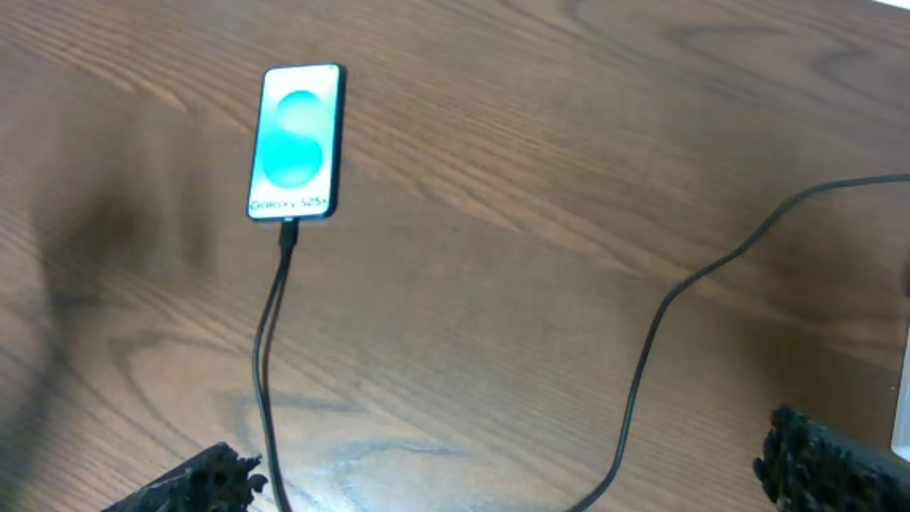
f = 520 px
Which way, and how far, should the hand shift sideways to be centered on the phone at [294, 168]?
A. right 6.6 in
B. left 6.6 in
B.
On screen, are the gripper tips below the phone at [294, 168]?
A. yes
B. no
A.
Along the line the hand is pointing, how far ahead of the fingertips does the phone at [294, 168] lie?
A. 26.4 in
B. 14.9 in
B.
